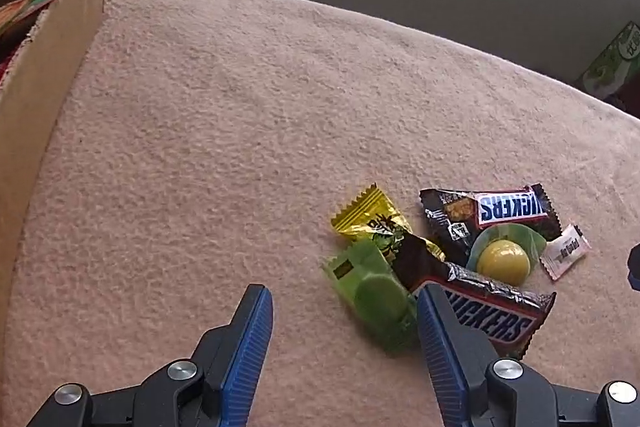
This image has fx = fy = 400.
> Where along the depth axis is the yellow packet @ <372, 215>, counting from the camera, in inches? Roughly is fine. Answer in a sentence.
The yellow packet @ <372, 215> lies at roughly 7 in from the camera.
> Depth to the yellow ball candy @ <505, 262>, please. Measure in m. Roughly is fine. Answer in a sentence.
The camera is separated from the yellow ball candy @ <505, 262> by 0.17 m.
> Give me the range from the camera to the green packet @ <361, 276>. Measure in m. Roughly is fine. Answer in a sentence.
From where the picture was taken, the green packet @ <361, 276> is about 0.15 m away.
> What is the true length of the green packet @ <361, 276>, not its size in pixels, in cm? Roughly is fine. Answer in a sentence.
The object referred to as the green packet @ <361, 276> is roughly 5 cm long.
